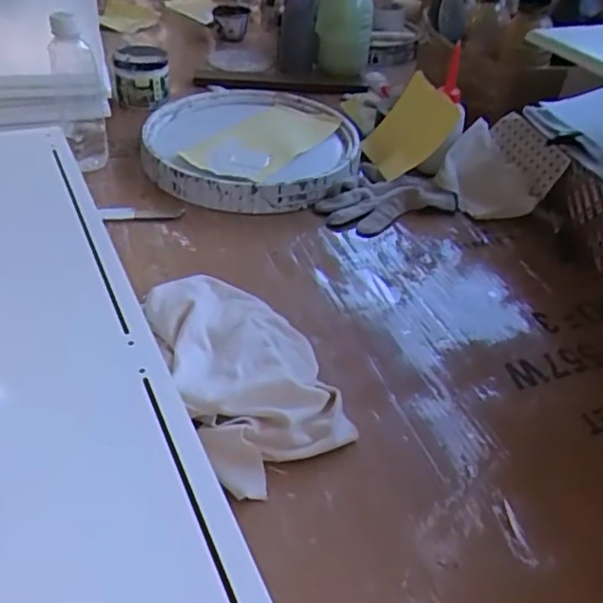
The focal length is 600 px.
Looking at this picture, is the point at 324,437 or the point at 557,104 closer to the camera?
the point at 324,437

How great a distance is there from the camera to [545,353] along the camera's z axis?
0.554 meters

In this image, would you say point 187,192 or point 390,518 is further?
point 187,192

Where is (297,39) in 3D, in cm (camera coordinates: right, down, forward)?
(-0.7, -45.3, 103.9)

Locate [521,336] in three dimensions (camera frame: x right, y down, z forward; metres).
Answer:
(0.210, 0.033, 0.572)

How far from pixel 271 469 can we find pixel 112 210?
0.398 meters

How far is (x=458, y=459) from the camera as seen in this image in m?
0.464

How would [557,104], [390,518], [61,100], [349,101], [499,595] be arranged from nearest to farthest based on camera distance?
[499,595]
[390,518]
[557,104]
[61,100]
[349,101]

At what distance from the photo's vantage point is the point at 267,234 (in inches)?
28.02

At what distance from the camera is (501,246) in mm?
688

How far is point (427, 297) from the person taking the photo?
614mm

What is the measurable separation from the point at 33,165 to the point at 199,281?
262 millimetres

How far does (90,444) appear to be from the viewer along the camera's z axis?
408 mm

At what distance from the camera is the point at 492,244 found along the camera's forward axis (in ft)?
2.262

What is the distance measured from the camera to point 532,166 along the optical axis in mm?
712

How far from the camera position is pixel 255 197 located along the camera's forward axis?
0.720 meters

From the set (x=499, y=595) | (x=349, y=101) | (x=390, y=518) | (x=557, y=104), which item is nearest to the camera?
(x=499, y=595)

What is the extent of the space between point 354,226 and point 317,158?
0.137 metres

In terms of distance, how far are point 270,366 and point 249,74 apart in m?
0.708

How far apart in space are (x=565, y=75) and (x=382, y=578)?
25.07 inches

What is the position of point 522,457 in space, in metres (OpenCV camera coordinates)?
(0.173, 0.121, 0.469)

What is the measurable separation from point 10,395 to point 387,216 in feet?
1.512

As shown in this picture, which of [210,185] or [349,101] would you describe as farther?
[349,101]
